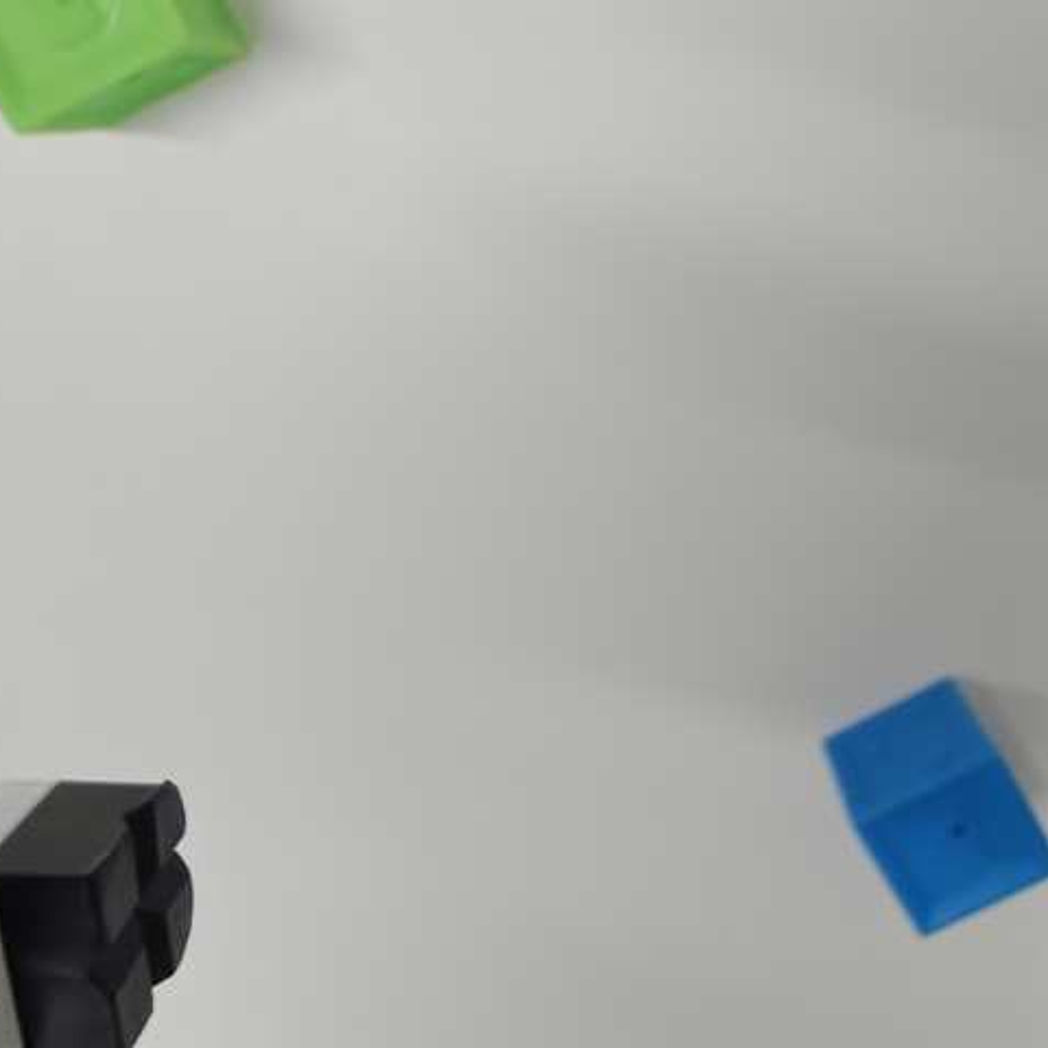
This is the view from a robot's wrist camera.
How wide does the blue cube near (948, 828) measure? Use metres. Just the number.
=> 0.052
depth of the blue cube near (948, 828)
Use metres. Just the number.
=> 0.365
